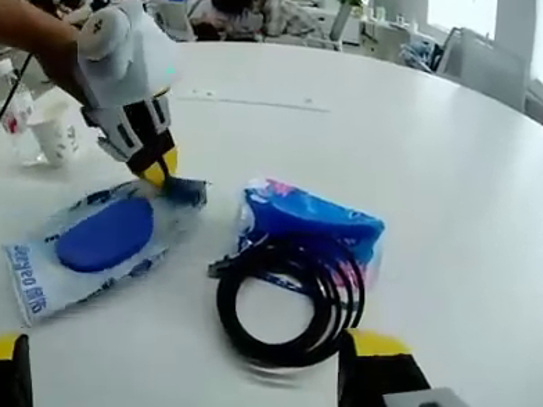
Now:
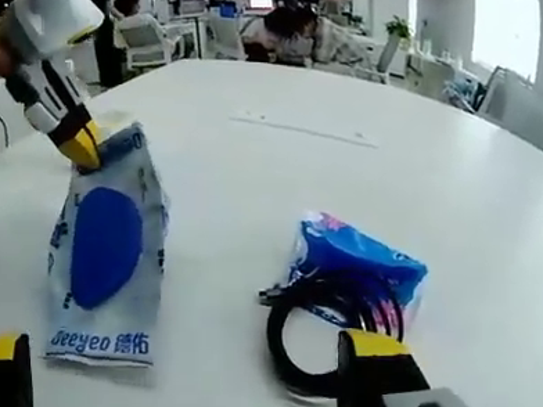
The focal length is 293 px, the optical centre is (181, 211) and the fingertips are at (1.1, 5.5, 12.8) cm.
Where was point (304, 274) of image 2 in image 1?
[253, 243]
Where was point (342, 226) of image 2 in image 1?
[291, 190]
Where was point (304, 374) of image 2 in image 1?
[262, 345]
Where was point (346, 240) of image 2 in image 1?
[296, 203]
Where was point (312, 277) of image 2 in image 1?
[262, 244]
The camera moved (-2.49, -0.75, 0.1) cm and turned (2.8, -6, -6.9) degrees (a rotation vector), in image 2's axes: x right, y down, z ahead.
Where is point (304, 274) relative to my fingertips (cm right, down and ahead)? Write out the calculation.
Same point in image 1: (253, 243)
Lens distortion: too large to triangulate
Depth by eye ≈ 24.4 cm
Right of the camera ≈ 11.1 cm
Down from the camera ≈ 5.8 cm
From the fingertips = (right, down, depth) − fingertips = (11.1, 5.8, 24.4) − (1.1, 5.5, 12.8) = (10.0, 0.3, 11.6) cm
Between the fingers? no
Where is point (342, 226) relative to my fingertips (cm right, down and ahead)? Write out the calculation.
Same point in image 1: (291, 190)
Lens distortion: too large to triangulate
Depth by eye ≈ 27.3 cm
Right of the camera ≈ 16.9 cm
Down from the camera ≈ 1.6 cm
From the fingertips = (right, down, depth) − fingertips = (16.9, 1.6, 27.3) − (1.1, 5.5, 12.8) = (15.8, -3.9, 14.5) cm
Between the fingers? no
